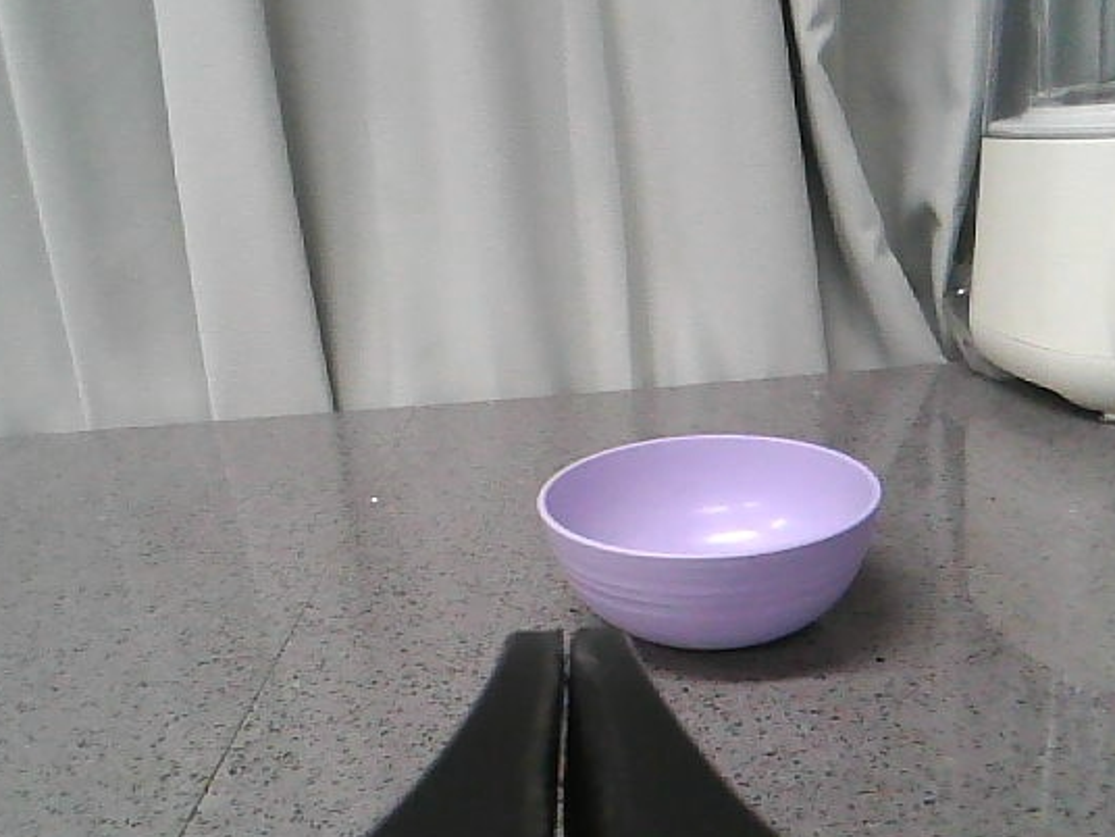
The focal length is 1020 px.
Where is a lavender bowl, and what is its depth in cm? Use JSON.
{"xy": [697, 569], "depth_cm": 35.0}
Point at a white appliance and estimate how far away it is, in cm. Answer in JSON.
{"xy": [1103, 261], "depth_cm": 57.0}
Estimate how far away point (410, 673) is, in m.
0.40
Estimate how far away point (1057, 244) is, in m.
0.60
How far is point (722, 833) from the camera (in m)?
0.08
